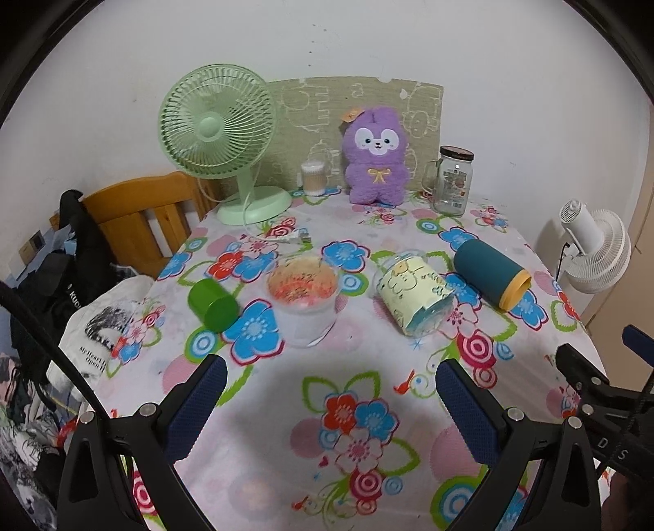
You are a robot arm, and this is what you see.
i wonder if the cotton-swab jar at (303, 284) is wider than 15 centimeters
Nope

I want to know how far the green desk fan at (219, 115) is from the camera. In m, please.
0.299 meters

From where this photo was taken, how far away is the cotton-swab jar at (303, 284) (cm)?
24.8 centimeters

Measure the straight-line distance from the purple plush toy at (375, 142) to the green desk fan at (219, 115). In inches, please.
12.0 inches

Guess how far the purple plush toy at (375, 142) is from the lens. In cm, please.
44.7 centimeters

